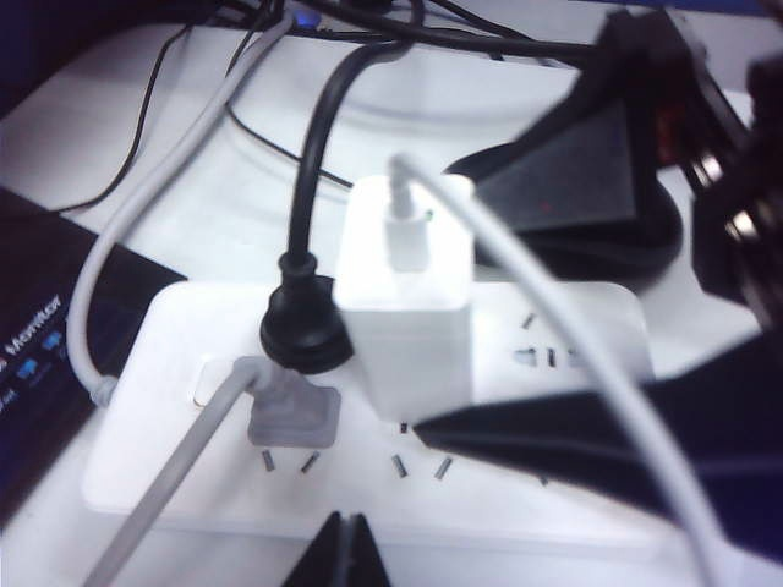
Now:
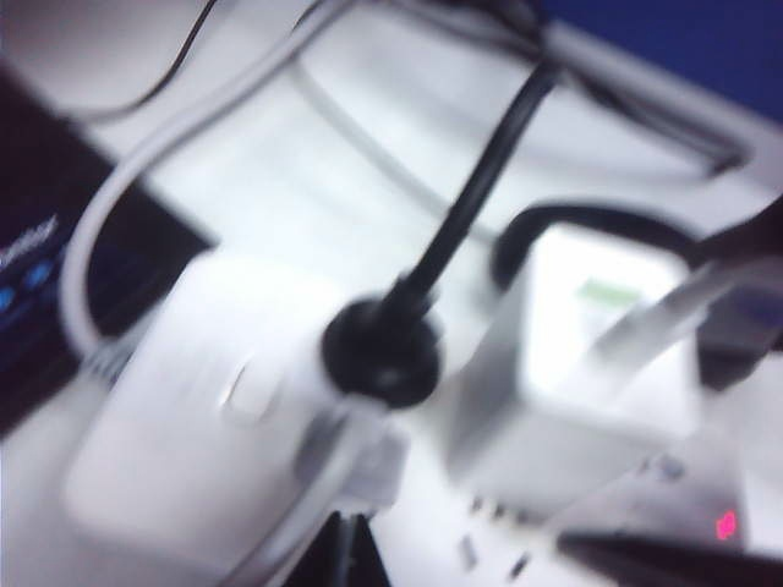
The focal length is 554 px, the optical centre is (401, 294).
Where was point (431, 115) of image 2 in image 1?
[354, 120]
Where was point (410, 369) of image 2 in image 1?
[327, 330]
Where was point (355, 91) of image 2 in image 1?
[286, 120]
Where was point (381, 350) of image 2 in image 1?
[294, 323]
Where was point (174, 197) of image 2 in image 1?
[149, 253]
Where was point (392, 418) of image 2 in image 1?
[326, 376]
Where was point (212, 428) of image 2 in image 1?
[184, 418]
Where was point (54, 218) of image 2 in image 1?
[57, 295]
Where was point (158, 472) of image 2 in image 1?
[148, 459]
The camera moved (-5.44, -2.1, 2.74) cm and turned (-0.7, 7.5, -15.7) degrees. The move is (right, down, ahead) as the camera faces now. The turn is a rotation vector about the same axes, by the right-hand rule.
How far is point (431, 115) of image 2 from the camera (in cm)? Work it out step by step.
Match in image 1: (354, 120)
Lens distortion: small
Without the rotation = (354, 120) rotated by (0.7, -7.5, 15.7) degrees = (332, 94)
Shift in x = 332 − 431 = -99 px
Pixels from centre = 332 − 401 = -69 px
Depth = (focal length × move right − pixels from centre × move ahead) / shift = (554 × (-5.44) − (-69) × 2.74) / (-99) = (-3013.76 − (-189.06)) / (-99) = -2824.7 / (-99) = 28.5 cm
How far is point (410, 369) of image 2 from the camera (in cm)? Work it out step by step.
Match in image 1: (327, 330)
Lens distortion: small
Without the rotation = (327, 330) rotated by (0.7, -7.5, 15.7) degrees = (246, 292)
Shift in x = 246 − 410 = -164 px
Pixels from centre = 246 − 401 = -155 px
Depth = (focal length × move right − pixels from centre × move ahead) / shift = (554 × (-5.44) − (-155) × 2.74) / (-164) = (-3013.76 − (-424.7)) / (-164) = -2589.06 / (-164) = 15.8 cm
